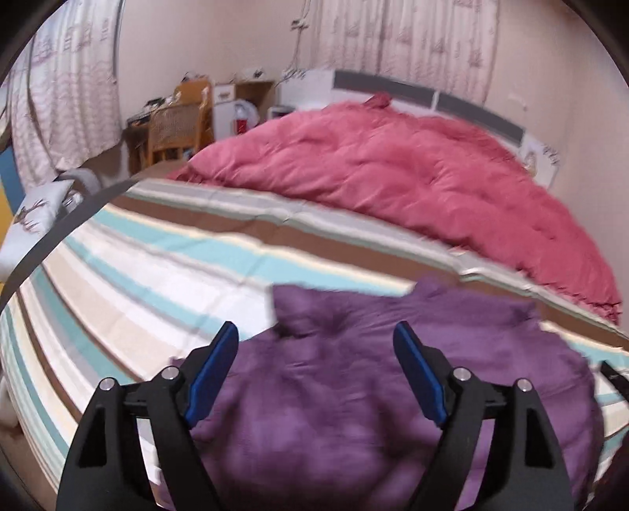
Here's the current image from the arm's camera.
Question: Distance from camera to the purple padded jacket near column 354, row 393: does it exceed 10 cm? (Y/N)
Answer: Y

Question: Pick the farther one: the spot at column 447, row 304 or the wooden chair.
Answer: the wooden chair

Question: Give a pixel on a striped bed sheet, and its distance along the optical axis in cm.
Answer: column 157, row 267, 26 cm

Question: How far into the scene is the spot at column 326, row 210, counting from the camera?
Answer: About 36 cm from the camera.

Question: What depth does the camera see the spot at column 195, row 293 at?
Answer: 24 cm from the camera.

